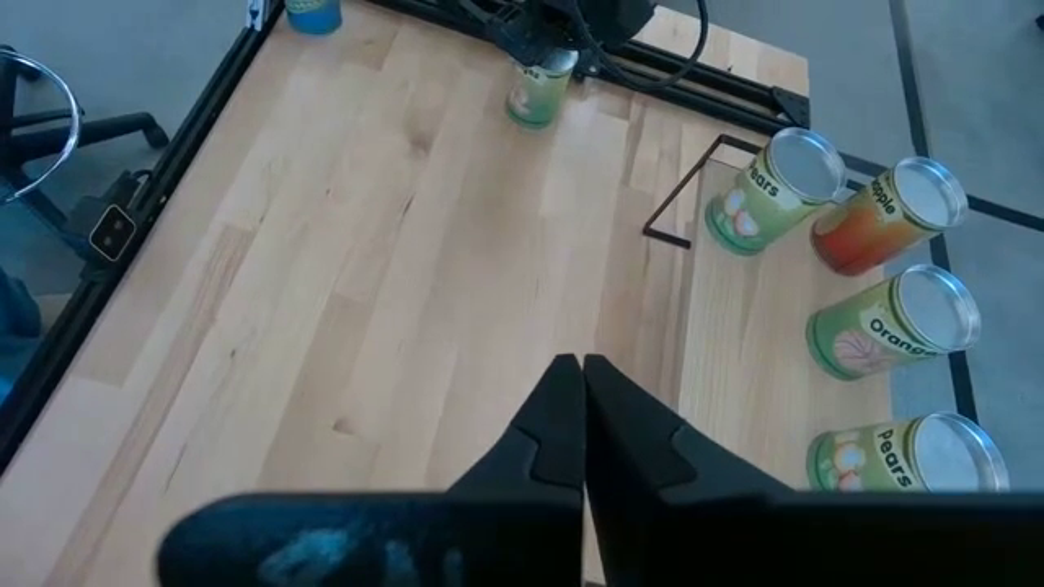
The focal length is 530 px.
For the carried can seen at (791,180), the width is 6.2 centimeters.
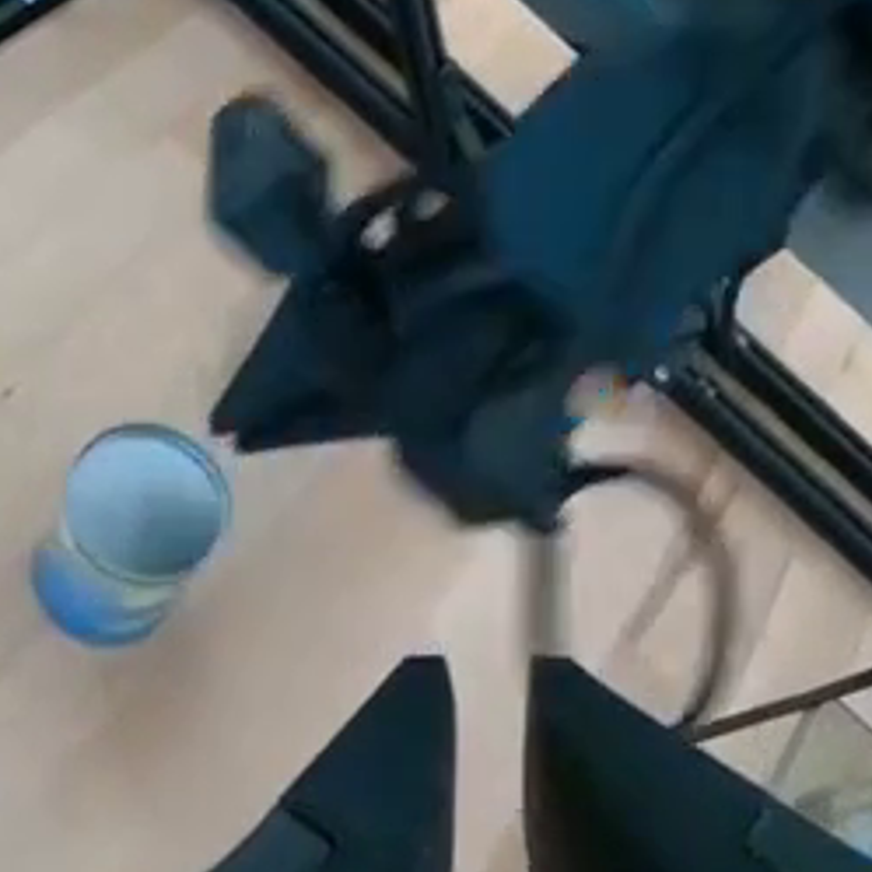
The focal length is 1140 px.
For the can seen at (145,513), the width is 5.9 centimeters.
